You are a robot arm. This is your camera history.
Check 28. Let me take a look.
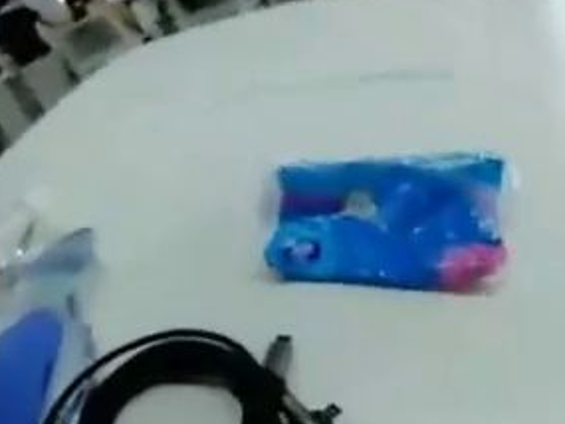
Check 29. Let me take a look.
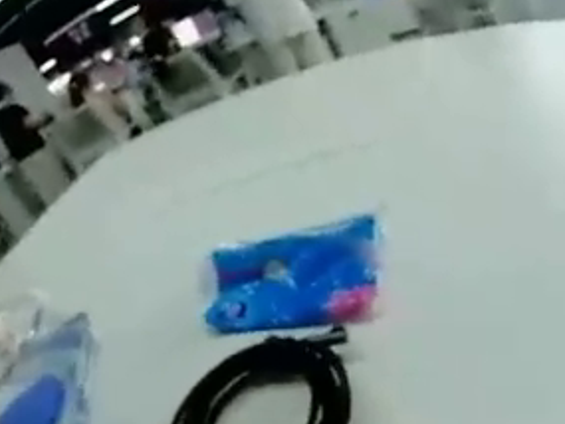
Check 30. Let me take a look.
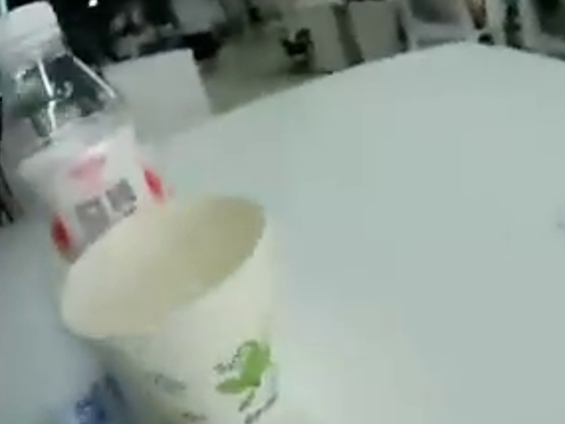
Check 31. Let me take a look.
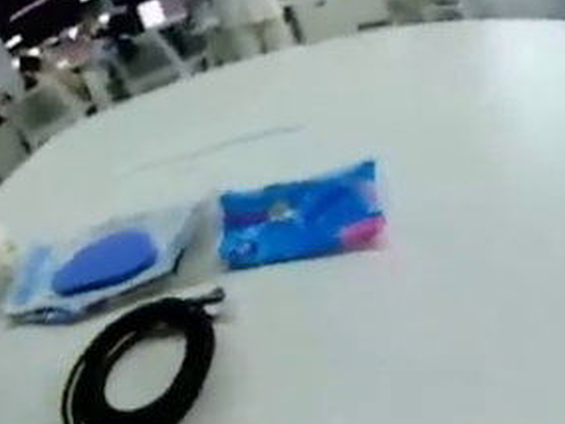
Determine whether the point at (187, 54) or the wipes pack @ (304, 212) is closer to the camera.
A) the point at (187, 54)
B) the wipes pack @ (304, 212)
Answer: B)
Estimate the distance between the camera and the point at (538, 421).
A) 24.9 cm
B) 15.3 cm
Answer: B)
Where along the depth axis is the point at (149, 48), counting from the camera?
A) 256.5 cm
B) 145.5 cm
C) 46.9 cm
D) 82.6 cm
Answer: A)
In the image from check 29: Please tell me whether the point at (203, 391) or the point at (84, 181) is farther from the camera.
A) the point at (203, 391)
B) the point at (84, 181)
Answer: B)
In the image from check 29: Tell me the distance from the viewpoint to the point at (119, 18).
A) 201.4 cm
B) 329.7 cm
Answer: B)
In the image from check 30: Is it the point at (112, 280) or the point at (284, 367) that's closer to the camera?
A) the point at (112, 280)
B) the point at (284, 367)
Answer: A)
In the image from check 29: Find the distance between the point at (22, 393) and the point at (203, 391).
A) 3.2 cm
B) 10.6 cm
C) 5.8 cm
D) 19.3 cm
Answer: D)
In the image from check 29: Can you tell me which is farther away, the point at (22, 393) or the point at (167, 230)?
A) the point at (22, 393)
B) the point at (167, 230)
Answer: B)
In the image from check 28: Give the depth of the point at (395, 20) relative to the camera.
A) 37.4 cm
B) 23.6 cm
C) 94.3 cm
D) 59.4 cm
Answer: D)
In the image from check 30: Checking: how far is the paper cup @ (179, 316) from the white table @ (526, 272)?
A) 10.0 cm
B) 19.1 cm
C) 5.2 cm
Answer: B)
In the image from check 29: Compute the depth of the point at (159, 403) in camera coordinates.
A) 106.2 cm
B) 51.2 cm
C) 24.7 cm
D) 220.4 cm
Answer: C)
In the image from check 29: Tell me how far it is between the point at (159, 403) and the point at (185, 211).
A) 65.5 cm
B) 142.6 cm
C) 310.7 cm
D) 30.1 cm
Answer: D)
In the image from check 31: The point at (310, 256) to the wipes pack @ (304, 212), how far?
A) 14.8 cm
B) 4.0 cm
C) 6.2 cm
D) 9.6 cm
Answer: B)
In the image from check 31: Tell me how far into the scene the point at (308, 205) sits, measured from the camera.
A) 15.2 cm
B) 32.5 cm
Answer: B)
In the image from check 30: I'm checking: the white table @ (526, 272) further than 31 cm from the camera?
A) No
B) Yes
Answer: A)
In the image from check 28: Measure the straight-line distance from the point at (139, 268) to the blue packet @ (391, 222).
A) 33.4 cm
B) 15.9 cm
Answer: B)
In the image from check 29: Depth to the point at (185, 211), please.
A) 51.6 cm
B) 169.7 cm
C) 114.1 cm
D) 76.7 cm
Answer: A)
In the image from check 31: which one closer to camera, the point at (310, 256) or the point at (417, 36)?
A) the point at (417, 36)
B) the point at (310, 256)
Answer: B)
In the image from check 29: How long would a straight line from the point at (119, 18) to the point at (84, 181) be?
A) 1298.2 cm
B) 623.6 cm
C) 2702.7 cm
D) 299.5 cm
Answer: D)
